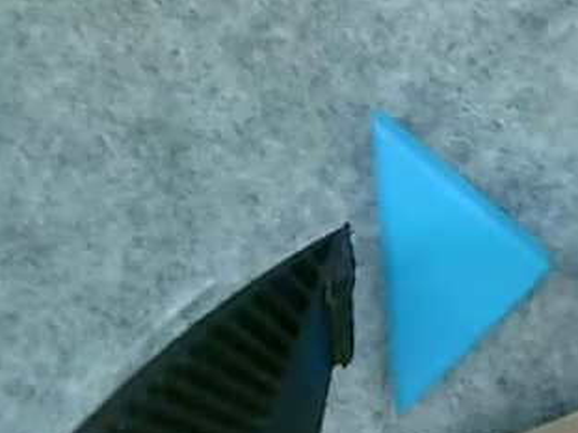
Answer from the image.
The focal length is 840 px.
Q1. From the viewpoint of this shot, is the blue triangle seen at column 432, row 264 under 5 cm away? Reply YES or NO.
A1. NO.

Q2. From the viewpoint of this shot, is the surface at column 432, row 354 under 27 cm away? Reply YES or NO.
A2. YES.

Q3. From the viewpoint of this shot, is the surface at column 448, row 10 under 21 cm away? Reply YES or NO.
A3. YES.

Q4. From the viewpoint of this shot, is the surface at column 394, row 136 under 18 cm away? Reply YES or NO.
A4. YES.

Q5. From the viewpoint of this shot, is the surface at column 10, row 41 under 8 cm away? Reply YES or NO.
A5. NO.

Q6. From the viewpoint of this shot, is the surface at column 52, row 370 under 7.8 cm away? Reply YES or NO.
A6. NO.

